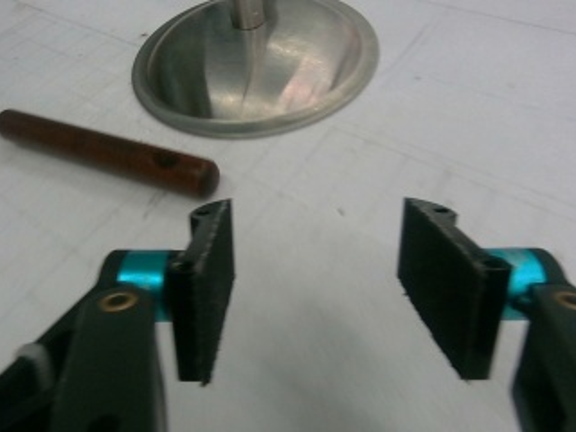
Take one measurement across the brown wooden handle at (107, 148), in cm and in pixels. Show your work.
Actual size ≈ 1.5 cm
Edge pixels: (102, 167), (111, 135)
Size in pixels = √((111 - 102)² + (167 - 135)²) = 33 px
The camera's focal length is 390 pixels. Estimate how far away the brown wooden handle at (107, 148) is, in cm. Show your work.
Depth = focal length · actual size / size in pixels = 390 · 1.5 / 33 = 17.7 cm
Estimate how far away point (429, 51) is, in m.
0.225
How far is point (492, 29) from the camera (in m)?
0.231
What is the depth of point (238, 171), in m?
0.185
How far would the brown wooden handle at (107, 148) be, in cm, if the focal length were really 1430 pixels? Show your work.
Depth = focal length · actual size / size in pixels = 1430 · 1.5 / 33 = 65.0 cm
